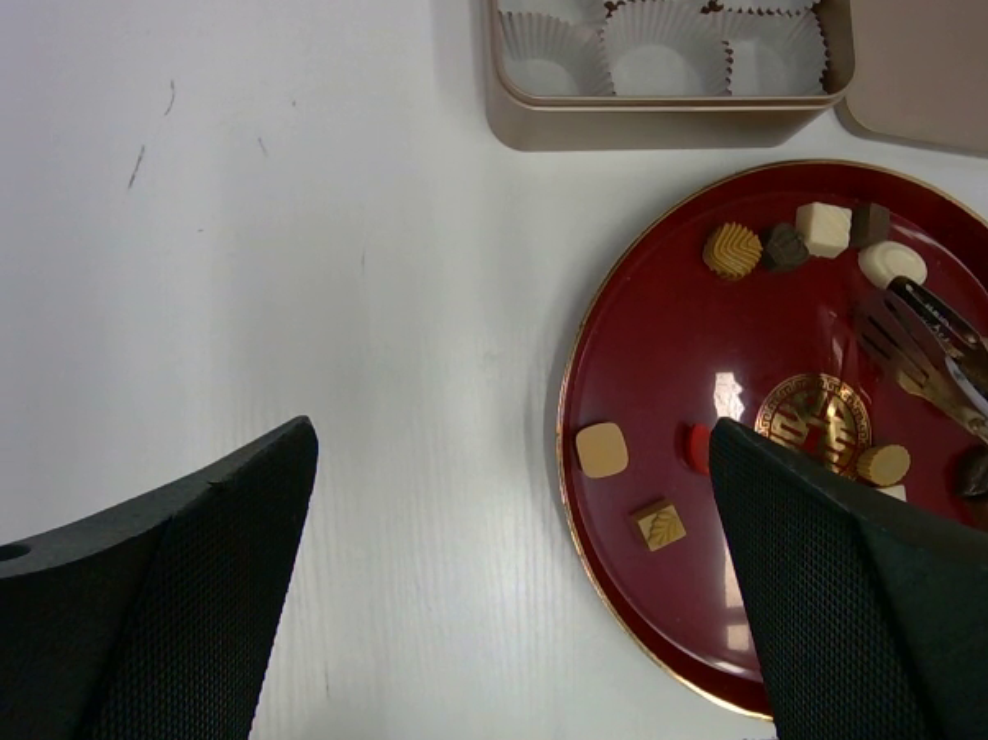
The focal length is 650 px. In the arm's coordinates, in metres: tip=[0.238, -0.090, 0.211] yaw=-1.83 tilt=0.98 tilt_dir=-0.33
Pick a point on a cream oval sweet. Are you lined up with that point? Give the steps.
Cream oval sweet: at (891, 263)
Going straight down, the gripper lands at: (477, 433)
Error right in the picture ≈ 0.231 m
Error up in the picture ≈ 0.094 m
Picture right, in the arm's axes = (cos(yaw), sin(yaw)) = (cos(-1.83), sin(-1.83)) = (-0.256, -0.967)
Picture up, in the arm's axes = (-sin(yaw), cos(yaw)) = (0.967, -0.256)
Move = error right * picture right + error up * picture up = 0.231 * (-0.256, -0.967) + 0.094 * (0.967, -0.256) = (0.032, -0.247) m
New position = tip + move = (0.238, -0.090) + (0.032, -0.247) = (0.270, -0.337) m
Length of the move = sqrt(0.032^2 + (-0.247)^2) = 0.249 m
Lined up (within 0.02 m)? 0.249 >= 0.02, so no
